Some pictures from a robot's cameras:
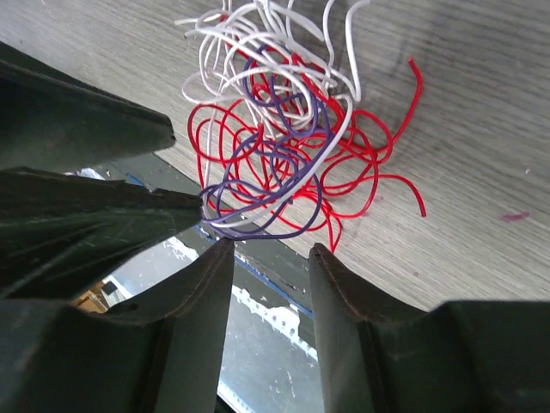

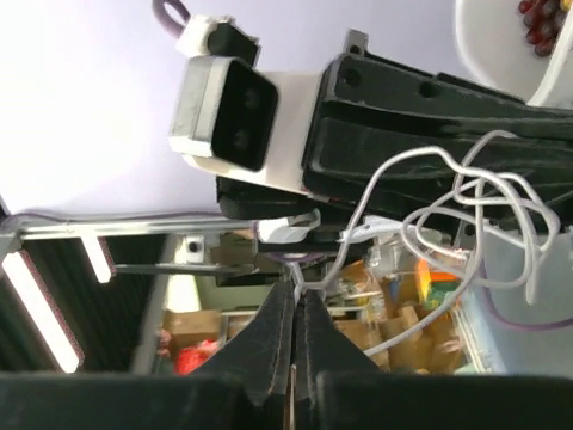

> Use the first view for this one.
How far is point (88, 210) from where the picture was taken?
Point (88, 210) sits 96 mm from the camera.
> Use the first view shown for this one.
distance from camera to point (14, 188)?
Seen from the camera, point (14, 188) lies at a depth of 82 mm.
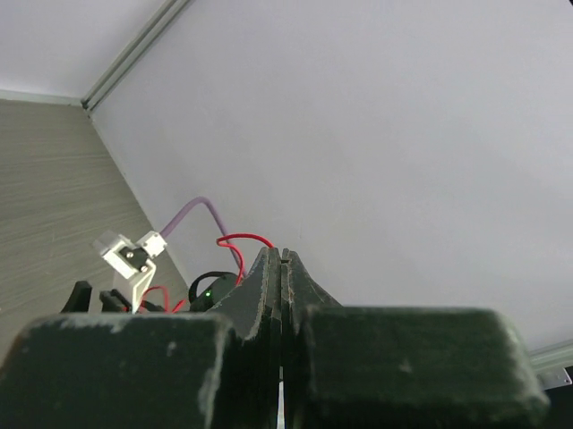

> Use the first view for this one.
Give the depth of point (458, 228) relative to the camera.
The distance between the lens and point (458, 228) is 162 mm.
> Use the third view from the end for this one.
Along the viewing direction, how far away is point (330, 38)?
Point (330, 38) appears at a camera distance of 151 mm.
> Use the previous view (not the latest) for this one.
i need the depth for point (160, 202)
The depth of point (160, 202) is 918 mm.
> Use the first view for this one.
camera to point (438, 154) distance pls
Along the camera's viewing axis, point (438, 154) is 149 mm out.
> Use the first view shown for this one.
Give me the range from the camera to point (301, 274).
The z-distance from the camera to point (301, 274) is 269 mm.
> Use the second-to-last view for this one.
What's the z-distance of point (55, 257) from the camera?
The distance between the camera and point (55, 257) comes out to 3424 mm.
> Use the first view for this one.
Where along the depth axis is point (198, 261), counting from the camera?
Looking through the camera, point (198, 261) is about 112 mm away.
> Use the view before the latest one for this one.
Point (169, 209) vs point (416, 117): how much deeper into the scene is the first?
How much farther point (169, 209) is than point (416, 117) from the camera: 734 mm.
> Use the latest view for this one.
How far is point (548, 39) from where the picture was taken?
From where the picture was taken, point (548, 39) is about 571 mm away.
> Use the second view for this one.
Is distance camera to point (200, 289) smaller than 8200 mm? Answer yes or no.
yes
